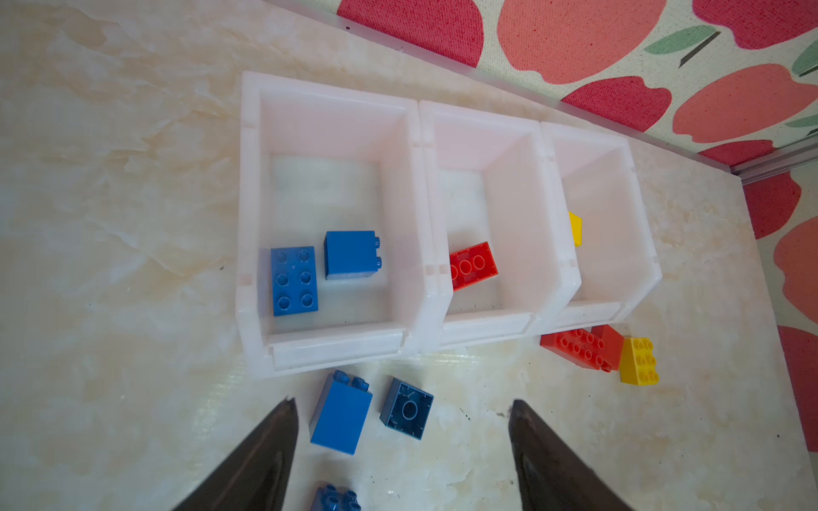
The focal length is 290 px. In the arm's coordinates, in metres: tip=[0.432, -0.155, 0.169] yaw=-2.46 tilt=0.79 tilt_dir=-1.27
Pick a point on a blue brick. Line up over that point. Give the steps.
Blue brick: pixel (404, 412)
Where the gripper would land: (343, 368)
Gap right in the picture ≈ 0.050 m
Gap up in the picture ≈ -0.034 m
Picture right, in the arm's axes = (cos(yaw), sin(yaw)) = (cos(-2.46), sin(-2.46)) = (-0.777, -0.630)
Picture up, in the arm's axes = (-sin(yaw), cos(yaw)) = (0.630, -0.777)
Move = gap right × picture right + gap up × picture up = 0.050 × (-0.777, -0.630) + (-0.034) × (0.630, -0.777) = (-0.060, -0.005) m
New position = tip + move = (0.432, -0.155) + (-0.060, -0.005) = (0.372, -0.160) m
Distance to move = √((-0.060)² + (-0.005)²) = 0.060 m
Already lined up (within 0.02 m)? 0.060 ≥ 0.02, so no
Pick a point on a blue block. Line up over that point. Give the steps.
Blue block: pixel (291, 261)
Where the gripper would land: (343, 368)
Gap right in the picture ≈ -0.043 m
Gap up in the picture ≈ 0.072 m
Picture right, in the arm's axes = (cos(yaw), sin(yaw)) = (cos(-2.46), sin(-2.46)) = (-0.777, -0.630)
Picture up, in the arm's axes = (-sin(yaw), cos(yaw)) = (0.630, -0.777)
Move = gap right × picture right + gap up × picture up = -0.043 × (-0.777, -0.630) + 0.072 × (0.630, -0.777) = (0.079, -0.029) m
New position = tip + move = (0.432, -0.155) + (0.079, -0.029) = (0.511, -0.184) m
Distance to move = √(0.079² + (-0.029)²) = 0.084 m
Already lined up (within 0.02 m)? 0.084 ≥ 0.02, so no
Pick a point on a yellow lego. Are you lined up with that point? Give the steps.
Yellow lego: pixel (637, 364)
Where the gripper would land: (343, 368)
Gap right in the picture ≈ 0.322 m
Gap up in the picture ≈ -0.011 m
Picture right, in the arm's axes = (cos(yaw), sin(yaw)) = (cos(-2.46), sin(-2.46)) = (-0.777, -0.630)
Picture up, in the arm's axes = (-sin(yaw), cos(yaw)) = (0.630, -0.777)
Move = gap right × picture right + gap up × picture up = 0.322 × (-0.777, -0.630) + (-0.011) × (0.630, -0.777) = (-0.257, -0.194) m
New position = tip + move = (0.432, -0.155) + (-0.257, -0.194) = (0.175, -0.349) m
Distance to move = √((-0.257)² + (-0.194)²) = 0.322 m
Lined up (within 0.02 m)? 0.322 ≥ 0.02, so no
